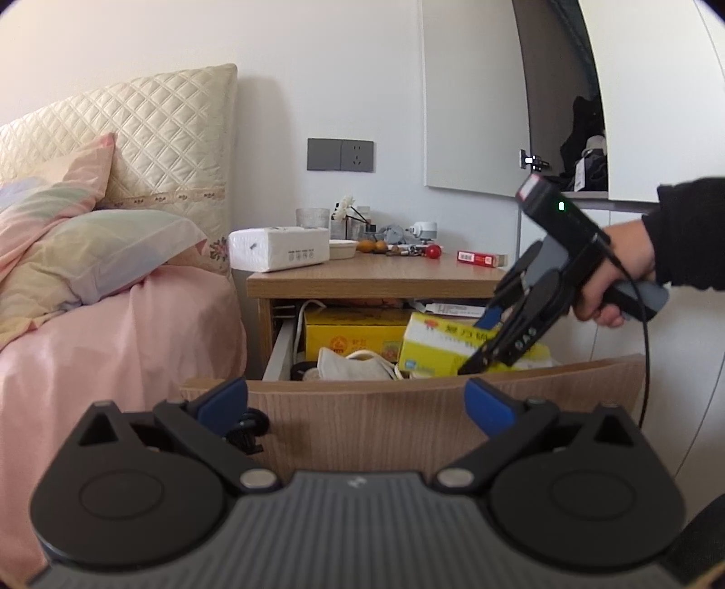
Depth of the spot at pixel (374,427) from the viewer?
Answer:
212 mm
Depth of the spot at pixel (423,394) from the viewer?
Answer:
209 mm
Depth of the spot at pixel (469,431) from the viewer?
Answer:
221 mm
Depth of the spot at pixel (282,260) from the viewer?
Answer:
461 mm
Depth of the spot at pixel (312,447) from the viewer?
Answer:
211 mm
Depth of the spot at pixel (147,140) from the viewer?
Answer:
585 mm
